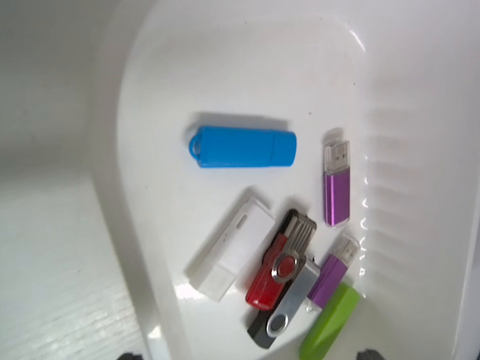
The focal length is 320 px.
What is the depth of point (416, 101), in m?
0.170
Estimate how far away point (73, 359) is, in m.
0.142
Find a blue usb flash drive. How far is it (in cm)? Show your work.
Location: (240, 146)
Endpoints: (242, 128), (242, 167)
Apparent size = 167 - 128 = 39 px
Actual size: about 1.7 cm
Distance from the camera = focal length * actual size / apparent size = 320 * 1.7 / 39 = 13.9 cm
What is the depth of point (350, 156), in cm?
19.3
